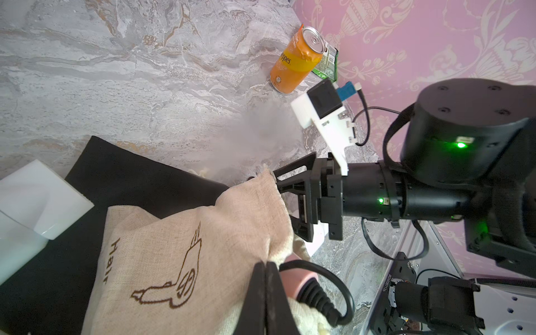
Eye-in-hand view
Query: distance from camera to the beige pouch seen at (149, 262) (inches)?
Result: 6.1 in
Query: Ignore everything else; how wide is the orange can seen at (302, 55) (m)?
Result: 0.061 m
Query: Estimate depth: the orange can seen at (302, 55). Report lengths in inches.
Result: 13.3 in
